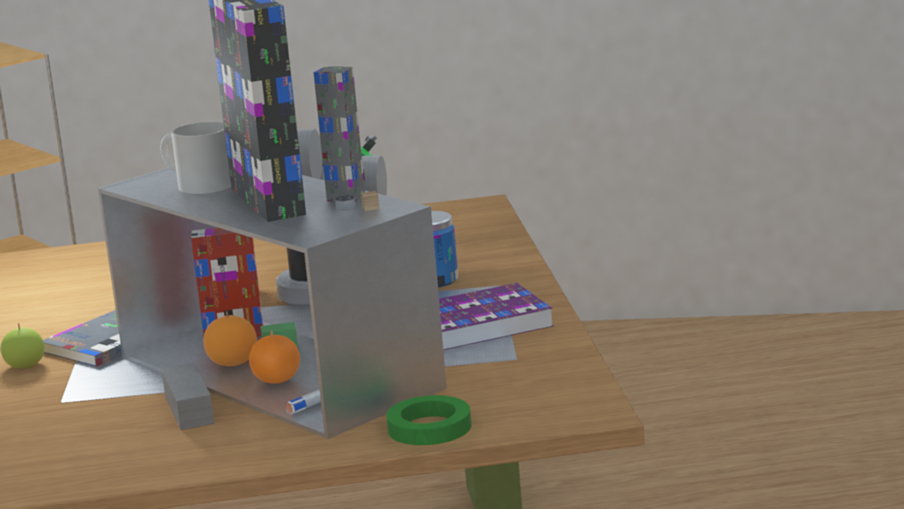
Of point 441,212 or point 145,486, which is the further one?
point 441,212

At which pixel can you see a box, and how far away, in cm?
(258, 106), 261.0 cm

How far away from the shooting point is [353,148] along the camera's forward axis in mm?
2701

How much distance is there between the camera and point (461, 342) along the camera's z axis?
9.542 feet

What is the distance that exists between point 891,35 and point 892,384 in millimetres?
970

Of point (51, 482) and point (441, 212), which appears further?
point (441, 212)

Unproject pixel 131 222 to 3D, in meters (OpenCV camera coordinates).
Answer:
(-0.490, -0.049, 2.937)

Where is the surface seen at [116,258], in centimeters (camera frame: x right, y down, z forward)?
(-51.1, 0.6, 293.1)

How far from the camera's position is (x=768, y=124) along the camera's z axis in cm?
538.8

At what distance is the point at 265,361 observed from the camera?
2771mm

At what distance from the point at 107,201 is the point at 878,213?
3.064 meters

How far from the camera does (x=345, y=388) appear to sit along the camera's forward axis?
8.606ft

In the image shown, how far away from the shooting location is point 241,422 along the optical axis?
2700mm

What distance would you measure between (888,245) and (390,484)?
1.695m

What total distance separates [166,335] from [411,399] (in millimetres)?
534

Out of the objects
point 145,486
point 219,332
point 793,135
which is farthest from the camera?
point 793,135

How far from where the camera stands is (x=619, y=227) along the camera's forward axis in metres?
5.538

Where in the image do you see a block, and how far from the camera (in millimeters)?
[187,396], 2689 millimeters

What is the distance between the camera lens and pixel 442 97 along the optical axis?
5474 millimetres
